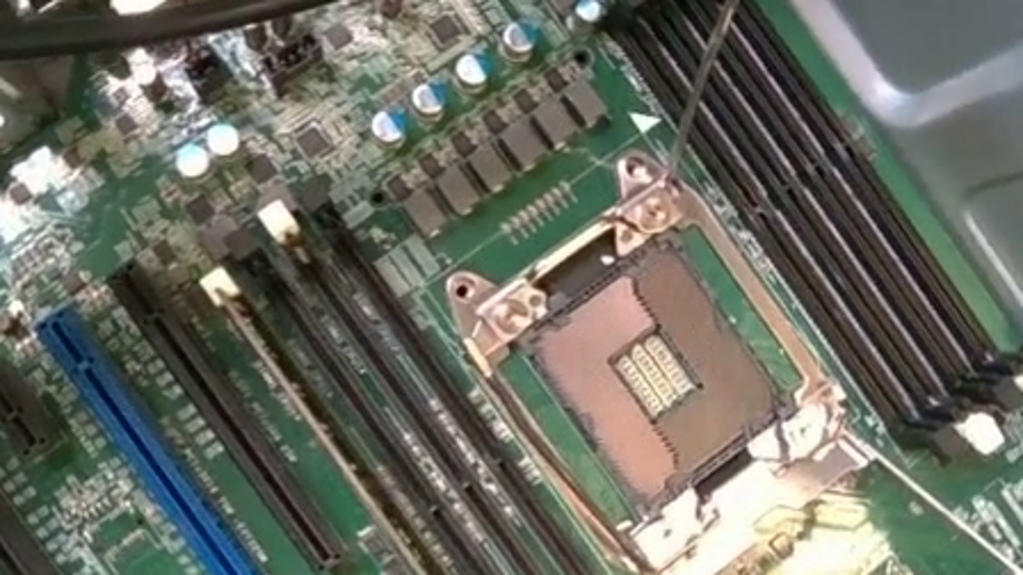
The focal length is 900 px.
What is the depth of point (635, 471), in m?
0.235
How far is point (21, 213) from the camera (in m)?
0.228
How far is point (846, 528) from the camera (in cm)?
24.1
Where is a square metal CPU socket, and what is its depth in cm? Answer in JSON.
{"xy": [649, 366], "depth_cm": 23.8}
